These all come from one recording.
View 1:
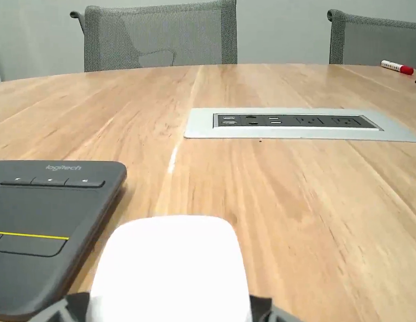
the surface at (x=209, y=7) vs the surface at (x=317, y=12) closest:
The surface at (x=209, y=7).
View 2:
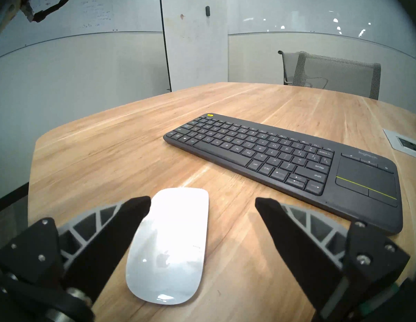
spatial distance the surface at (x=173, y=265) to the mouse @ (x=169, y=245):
1.7 cm.
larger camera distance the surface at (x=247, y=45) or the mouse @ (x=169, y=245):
The surface at (x=247, y=45).
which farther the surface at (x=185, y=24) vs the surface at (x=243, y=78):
The surface at (x=243, y=78).
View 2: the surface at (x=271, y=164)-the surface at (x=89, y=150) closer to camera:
The surface at (x=271, y=164).
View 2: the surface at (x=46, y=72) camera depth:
112.0 cm.
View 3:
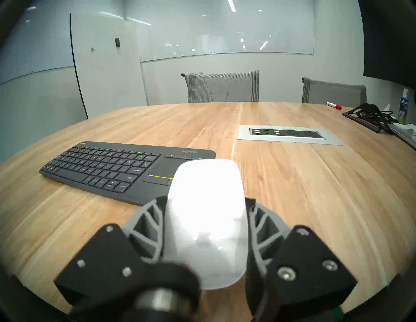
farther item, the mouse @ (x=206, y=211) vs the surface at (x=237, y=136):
The surface at (x=237, y=136).
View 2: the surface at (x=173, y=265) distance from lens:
11.7 cm.
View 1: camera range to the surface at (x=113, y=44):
98.8 cm.
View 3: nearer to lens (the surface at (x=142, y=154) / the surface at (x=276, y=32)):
The surface at (x=142, y=154).
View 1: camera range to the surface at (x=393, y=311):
13.4 cm.
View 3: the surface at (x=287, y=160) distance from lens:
27.8 cm.
